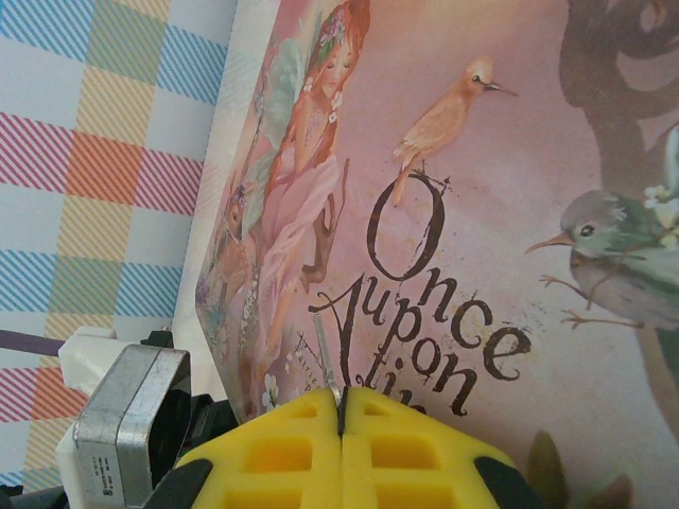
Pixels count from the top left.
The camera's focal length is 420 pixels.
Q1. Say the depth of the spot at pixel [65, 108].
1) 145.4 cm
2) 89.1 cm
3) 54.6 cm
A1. 3

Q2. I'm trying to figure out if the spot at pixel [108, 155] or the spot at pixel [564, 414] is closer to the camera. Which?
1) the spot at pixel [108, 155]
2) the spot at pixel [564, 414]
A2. 2

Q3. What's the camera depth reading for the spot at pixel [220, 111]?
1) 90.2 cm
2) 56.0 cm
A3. 2

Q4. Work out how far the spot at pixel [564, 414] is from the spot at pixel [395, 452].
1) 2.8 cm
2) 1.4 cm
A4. 1

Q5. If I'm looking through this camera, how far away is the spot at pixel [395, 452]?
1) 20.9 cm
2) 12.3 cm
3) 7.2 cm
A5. 3

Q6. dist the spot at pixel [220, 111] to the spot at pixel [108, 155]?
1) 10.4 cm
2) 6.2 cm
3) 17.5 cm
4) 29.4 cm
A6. 3

